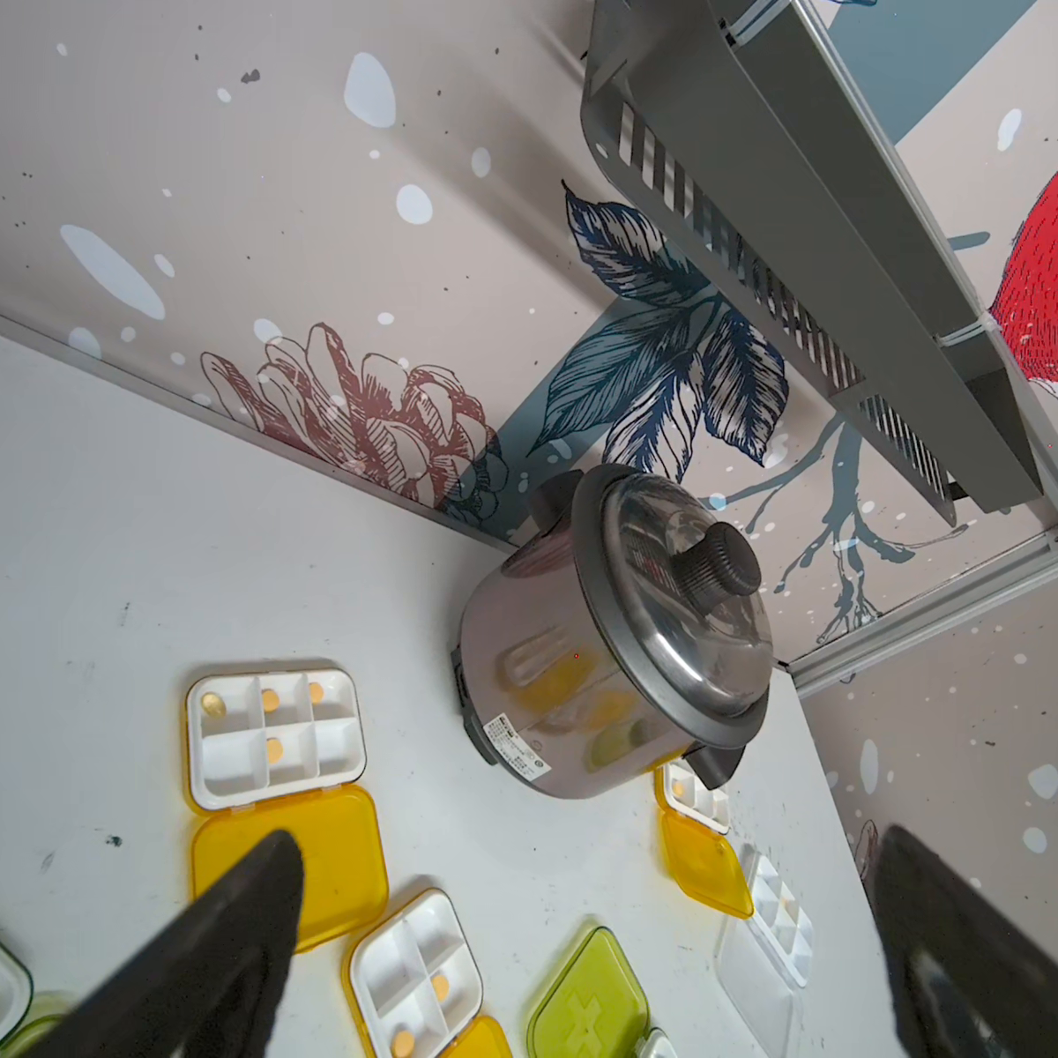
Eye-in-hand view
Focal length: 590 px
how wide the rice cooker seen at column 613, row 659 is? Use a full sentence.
Side to side, the width of the rice cooker seen at column 613, row 659 is about 224mm.

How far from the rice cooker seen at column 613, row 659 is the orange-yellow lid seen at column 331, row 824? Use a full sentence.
The orange-yellow lid seen at column 331, row 824 and the rice cooker seen at column 613, row 659 are 189mm apart.

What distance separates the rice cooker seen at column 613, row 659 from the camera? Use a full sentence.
Seen from the camera, the rice cooker seen at column 613, row 659 lies at a depth of 348mm.

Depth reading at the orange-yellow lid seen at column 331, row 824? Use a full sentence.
The distance from the camera to the orange-yellow lid seen at column 331, row 824 is 348mm.

